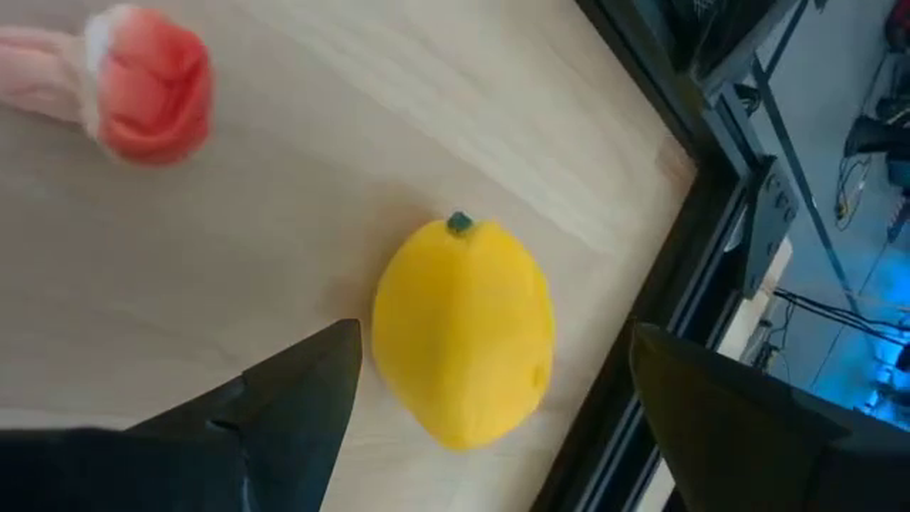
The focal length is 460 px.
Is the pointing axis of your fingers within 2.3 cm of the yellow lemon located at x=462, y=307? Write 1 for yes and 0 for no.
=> 1
